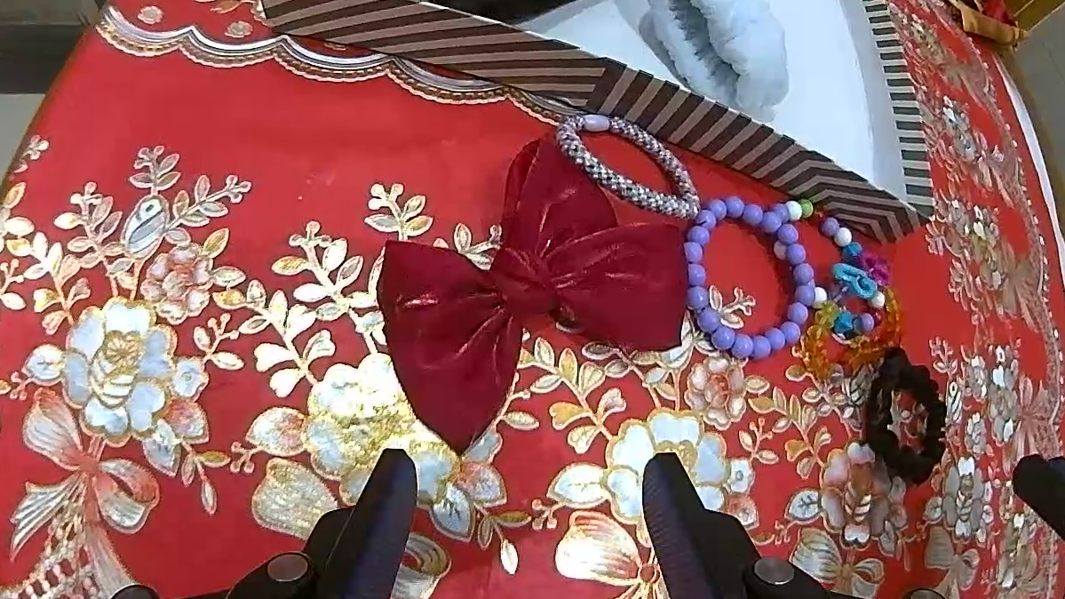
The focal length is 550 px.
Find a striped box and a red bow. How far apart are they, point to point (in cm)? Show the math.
Striped box: pixel (319, 9), depth ≈ 17.9 cm
Red bow: pixel (566, 262), depth ≈ 17.8 cm
Offset in the image plane ≈ 14.3 cm
Depth offset = 17.9 - 17.8 = 0.1 cm
Straight-line distance = √(offset in the image plane² + depth offset²) = √(14.3² + 0.1²) = 14.3 cm
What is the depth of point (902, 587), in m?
0.206
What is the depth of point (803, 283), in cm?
21.1
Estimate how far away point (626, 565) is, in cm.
18.0
